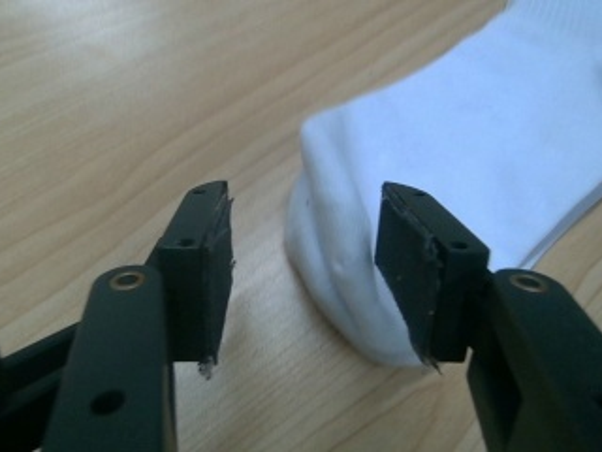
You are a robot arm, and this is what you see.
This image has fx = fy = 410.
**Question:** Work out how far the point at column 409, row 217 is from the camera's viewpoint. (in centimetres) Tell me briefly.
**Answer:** Approximately 9.1 centimeters.

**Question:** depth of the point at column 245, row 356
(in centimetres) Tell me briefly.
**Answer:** 12.7 centimeters or so.

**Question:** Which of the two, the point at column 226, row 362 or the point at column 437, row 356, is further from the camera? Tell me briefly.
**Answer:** The point at column 226, row 362, it's more distant.

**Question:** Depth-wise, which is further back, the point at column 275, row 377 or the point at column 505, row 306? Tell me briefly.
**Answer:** Probably the point at column 275, row 377.

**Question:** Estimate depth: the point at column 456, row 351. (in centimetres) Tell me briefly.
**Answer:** Close to 8.4 centimeters.

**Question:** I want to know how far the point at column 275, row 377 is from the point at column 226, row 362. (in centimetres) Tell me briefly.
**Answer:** The distance is about 1.6 centimeters.

